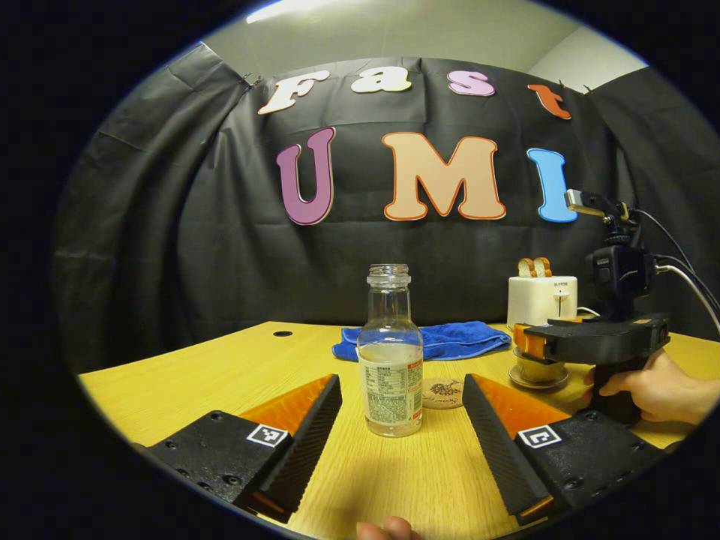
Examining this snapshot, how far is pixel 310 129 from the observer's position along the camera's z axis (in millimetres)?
640

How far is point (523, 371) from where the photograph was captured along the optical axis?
232mm

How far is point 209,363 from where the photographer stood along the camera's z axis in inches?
14.49

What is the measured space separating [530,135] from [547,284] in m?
0.601

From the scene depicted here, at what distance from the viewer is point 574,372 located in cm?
22.1

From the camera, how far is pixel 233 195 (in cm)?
68.6

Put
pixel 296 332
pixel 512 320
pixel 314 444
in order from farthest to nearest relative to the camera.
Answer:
pixel 296 332
pixel 512 320
pixel 314 444

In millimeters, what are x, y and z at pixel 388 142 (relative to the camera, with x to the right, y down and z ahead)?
(65, -410, 585)

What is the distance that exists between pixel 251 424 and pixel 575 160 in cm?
102.1

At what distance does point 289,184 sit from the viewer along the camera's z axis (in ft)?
2.087

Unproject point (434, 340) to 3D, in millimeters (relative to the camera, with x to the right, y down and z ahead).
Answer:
(147, 165, 449)

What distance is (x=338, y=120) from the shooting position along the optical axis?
624 mm

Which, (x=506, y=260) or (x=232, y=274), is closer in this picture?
(x=506, y=260)

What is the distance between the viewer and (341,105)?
24.69 inches

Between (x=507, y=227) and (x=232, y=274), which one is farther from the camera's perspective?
(x=232, y=274)

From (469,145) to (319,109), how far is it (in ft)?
1.678

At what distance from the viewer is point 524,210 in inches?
21.19

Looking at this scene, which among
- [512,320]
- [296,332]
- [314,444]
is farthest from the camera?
[296,332]

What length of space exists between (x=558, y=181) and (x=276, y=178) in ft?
2.893

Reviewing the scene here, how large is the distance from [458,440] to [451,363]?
218 millimetres

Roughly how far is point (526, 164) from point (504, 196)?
17.4 cm

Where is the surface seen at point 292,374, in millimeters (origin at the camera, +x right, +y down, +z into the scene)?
(-119, 195, 356)

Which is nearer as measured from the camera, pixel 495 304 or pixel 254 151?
pixel 495 304
